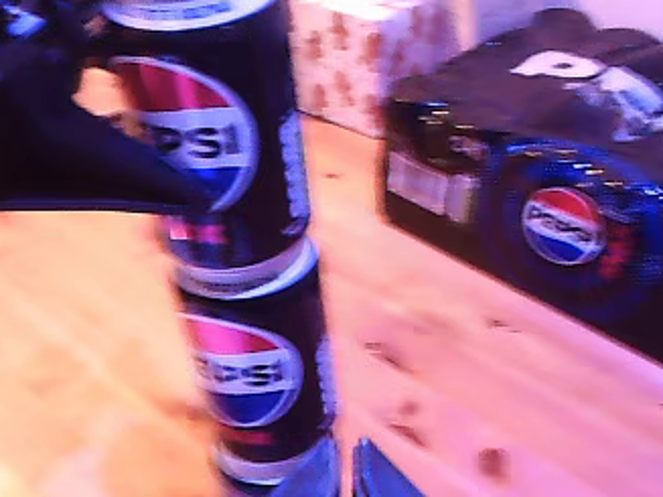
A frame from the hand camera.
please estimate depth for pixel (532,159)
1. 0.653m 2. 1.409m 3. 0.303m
1
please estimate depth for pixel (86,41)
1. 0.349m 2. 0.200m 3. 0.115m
1
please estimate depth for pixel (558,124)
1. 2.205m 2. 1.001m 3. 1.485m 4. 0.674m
4
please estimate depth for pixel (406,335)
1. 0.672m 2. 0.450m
1
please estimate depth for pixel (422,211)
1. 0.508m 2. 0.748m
2
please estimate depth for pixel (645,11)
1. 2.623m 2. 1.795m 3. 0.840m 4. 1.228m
3
